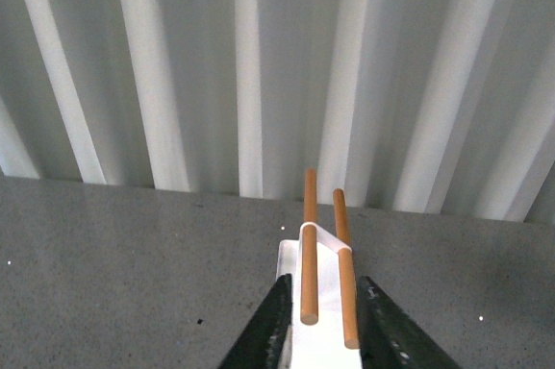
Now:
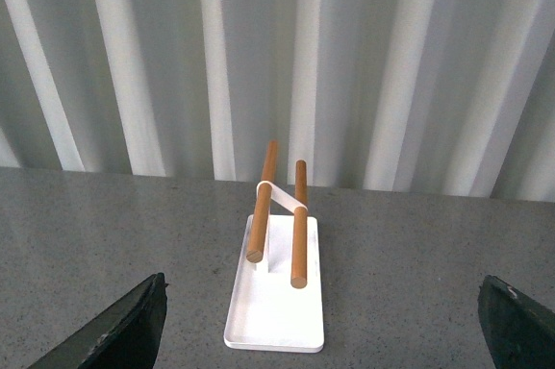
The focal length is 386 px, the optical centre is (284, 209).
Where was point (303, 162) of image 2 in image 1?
[341, 192]
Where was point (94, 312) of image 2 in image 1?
[128, 353]
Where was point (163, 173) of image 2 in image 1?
[187, 188]
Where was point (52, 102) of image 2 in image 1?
[75, 116]
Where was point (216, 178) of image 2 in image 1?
[242, 194]
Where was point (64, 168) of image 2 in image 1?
[85, 180]
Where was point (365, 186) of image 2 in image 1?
[396, 207]
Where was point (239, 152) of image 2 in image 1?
[267, 170]
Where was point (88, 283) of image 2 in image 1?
[119, 318]
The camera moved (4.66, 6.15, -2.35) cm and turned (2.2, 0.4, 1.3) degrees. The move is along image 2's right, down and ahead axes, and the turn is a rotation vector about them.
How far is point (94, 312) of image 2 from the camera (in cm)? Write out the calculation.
Same point in image 1: (128, 353)
Lens distortion: small
Without the rotation = (128, 353) rotated by (-2.2, -0.4, -1.3) degrees = (126, 374)
Parallax in y = 374 - 312 = 62 px
Pixels from centre = 374 - 209 = 165 px
Depth = (focal length × move down - pixels from centre × move ahead) / parallax = (386 × 6.15 - 165 × (-2.35)) / 62 = (2373.9 - (-387.75)) / 62 = 2761.65 / 62 = 44.5 cm
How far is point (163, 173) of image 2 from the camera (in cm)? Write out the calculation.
Same point in image 1: (187, 188)
Lens distortion: small
Without the rotation = (187, 188) rotated by (-2.2, -0.4, -1.3) degrees = (184, 205)
Parallax in y = 205 - 173 = 32 px
Pixels from centre = 205 - 209 = -4 px
Depth = (focal length × move down - pixels from centre × move ahead) / parallax = (386 × 6.15 - (-4) × (-2.35)) / 32 = (2373.9 - 9.4) / 32 = 2364.5 / 32 = 73.9 cm
